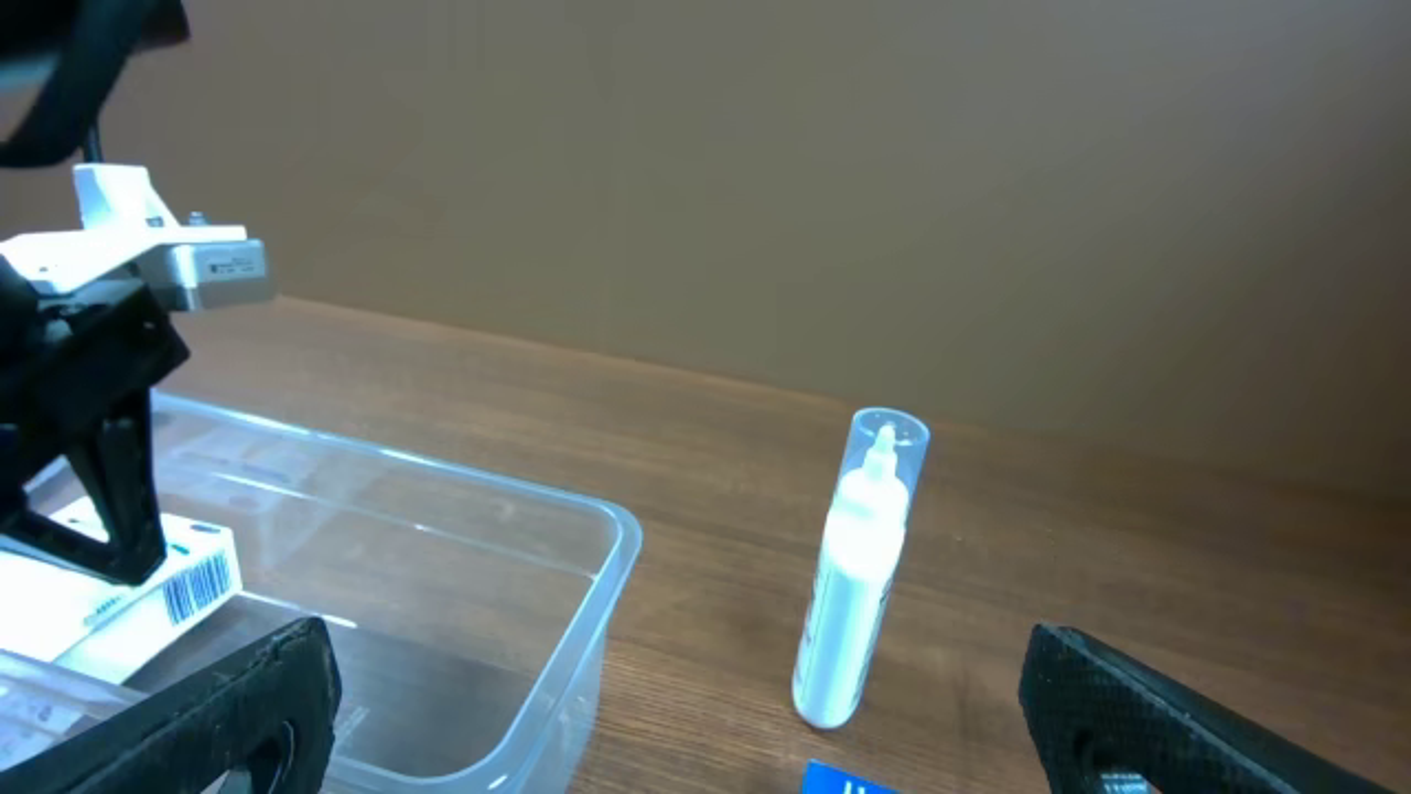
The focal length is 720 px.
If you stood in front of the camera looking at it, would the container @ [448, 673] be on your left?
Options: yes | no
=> no
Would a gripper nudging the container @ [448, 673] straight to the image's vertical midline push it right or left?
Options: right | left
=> right
